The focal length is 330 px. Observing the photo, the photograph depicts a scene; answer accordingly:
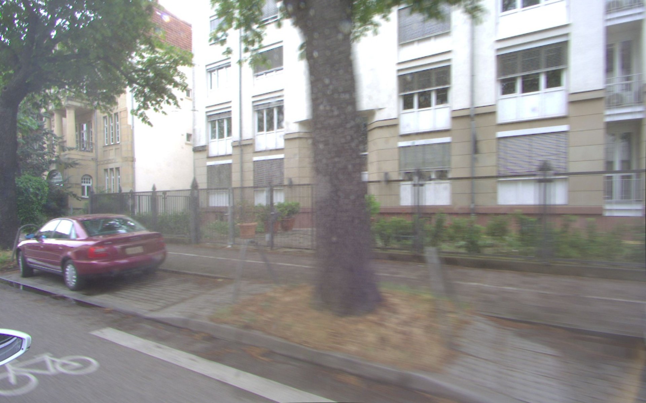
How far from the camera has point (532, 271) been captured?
6641mm

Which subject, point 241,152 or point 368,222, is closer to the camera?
point 368,222

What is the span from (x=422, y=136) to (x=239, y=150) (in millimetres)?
10386

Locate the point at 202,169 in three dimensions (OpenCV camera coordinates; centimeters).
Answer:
(-753, -231, 2049)

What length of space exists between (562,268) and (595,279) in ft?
1.68

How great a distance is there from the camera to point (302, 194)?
16.8m

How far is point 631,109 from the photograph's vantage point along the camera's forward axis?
1042cm

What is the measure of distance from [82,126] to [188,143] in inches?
359

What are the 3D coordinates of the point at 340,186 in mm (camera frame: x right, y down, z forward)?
(207, -248, 3948)

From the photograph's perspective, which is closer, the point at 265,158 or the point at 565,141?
the point at 565,141

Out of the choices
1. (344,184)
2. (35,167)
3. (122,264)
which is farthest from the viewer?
(35,167)

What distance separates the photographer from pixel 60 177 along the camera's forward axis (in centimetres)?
2656

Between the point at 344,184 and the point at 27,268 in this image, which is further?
the point at 27,268

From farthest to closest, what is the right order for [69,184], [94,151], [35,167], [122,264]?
[94,151], [69,184], [35,167], [122,264]

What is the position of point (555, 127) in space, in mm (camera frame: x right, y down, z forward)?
(7988, -2643, 11347)

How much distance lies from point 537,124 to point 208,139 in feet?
56.0

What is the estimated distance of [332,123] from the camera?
3942 mm

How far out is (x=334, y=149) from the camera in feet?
12.9

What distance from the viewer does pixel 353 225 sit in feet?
12.9

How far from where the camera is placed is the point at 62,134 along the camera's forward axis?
2640 cm

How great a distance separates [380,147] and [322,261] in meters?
7.72

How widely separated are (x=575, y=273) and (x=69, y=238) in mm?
10094

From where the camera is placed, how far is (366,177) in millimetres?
4177
